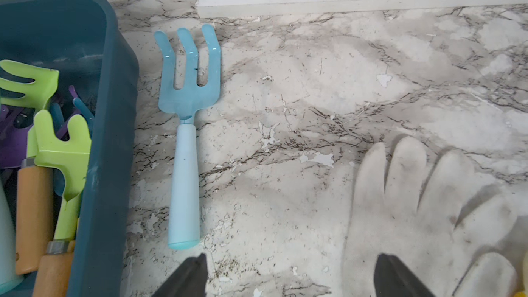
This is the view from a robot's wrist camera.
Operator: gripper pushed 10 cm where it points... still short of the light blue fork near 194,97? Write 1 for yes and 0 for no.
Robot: 1
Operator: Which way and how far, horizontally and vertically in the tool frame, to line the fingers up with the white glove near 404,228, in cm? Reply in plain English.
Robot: Go 9.9 cm to the right and 7.7 cm down.
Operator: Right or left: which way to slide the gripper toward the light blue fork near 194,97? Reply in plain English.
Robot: Left, judging by the image.
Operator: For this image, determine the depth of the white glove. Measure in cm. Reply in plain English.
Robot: 21.3 cm.
